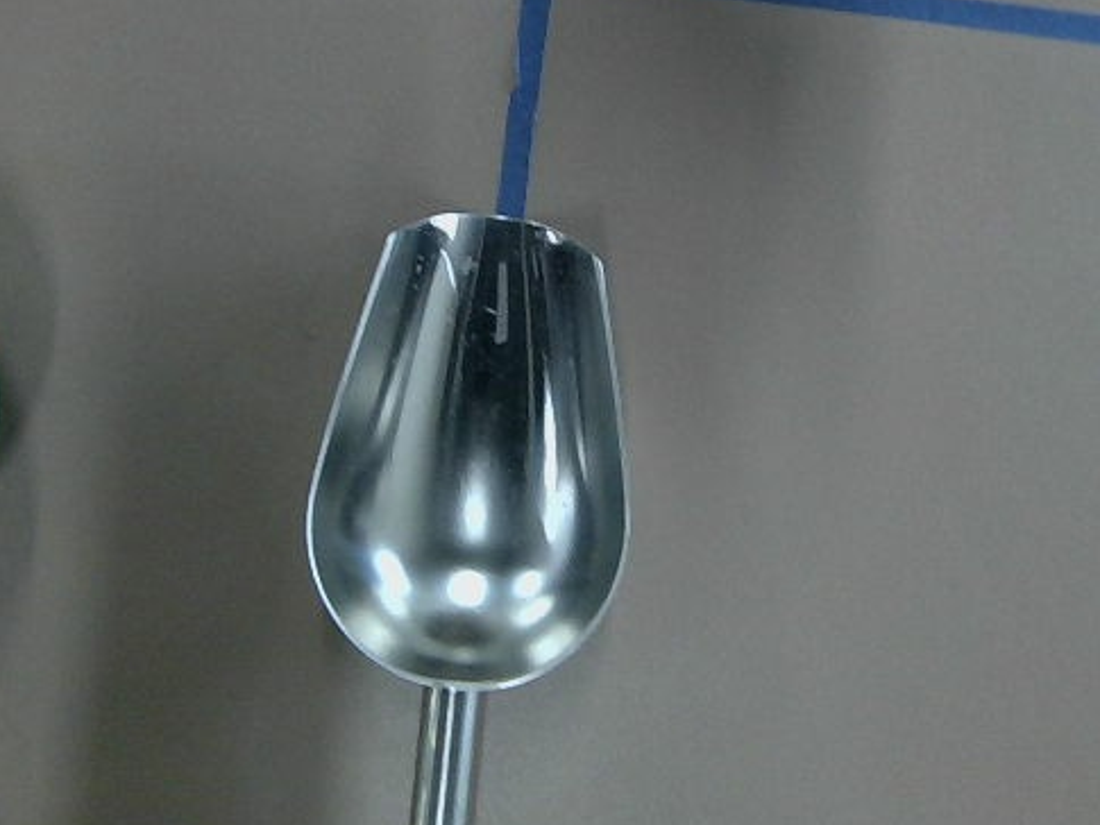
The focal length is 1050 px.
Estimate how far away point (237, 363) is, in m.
0.360
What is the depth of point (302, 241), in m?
0.360
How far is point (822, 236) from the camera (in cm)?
36.2
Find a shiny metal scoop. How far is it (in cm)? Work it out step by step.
Pixel: (468, 499)
Edge pixels: (311, 502), (620, 564)
Size in the image = √((620 - 311)² + (564 - 502)²) = 315 px
Real size ≈ 9.9 cm
Depth = focal length × real size / size in the image = 1050 × 9.9 / 315 = 33.0 cm
